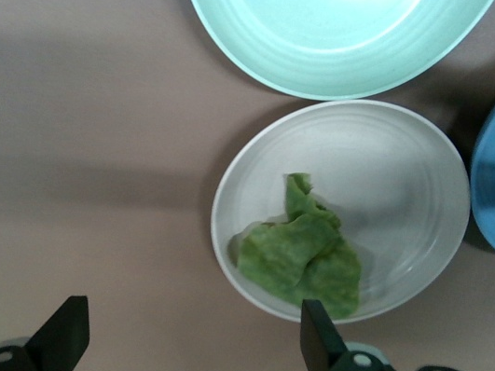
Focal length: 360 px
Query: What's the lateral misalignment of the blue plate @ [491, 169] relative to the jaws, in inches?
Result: right: 8.7 inches
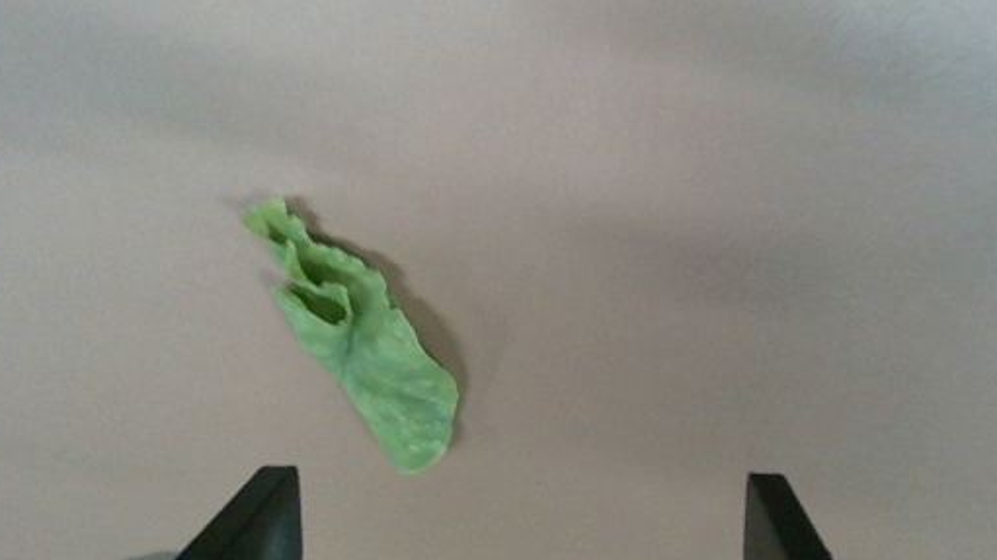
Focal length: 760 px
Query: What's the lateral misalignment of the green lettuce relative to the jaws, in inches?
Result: left: 4.0 inches
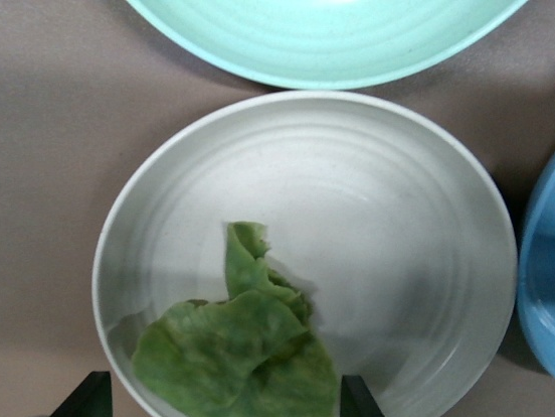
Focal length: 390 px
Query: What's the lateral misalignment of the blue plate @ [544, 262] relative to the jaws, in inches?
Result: right: 6.1 inches
